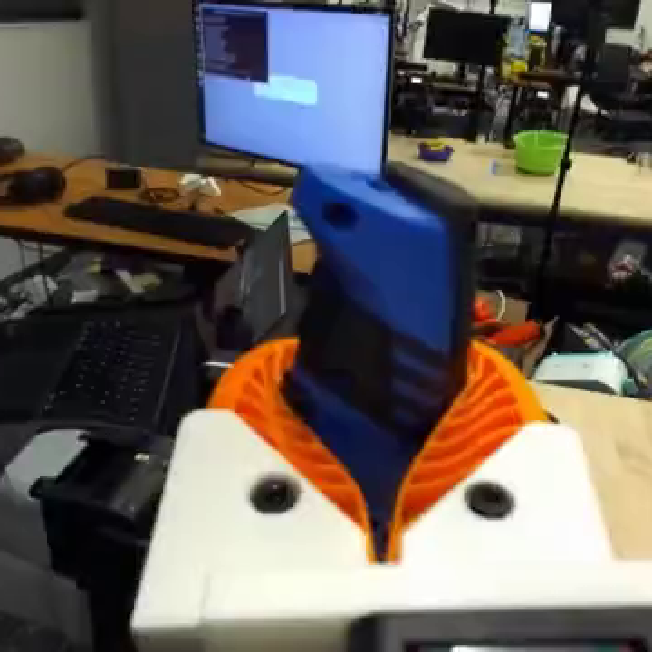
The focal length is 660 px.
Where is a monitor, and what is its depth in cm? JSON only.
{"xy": [466, 35], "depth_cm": 521.1}
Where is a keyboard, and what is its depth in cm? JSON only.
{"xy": [180, 225], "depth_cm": 177.7}
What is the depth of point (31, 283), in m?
3.304
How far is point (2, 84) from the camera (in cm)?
287.2
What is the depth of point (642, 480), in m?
0.756
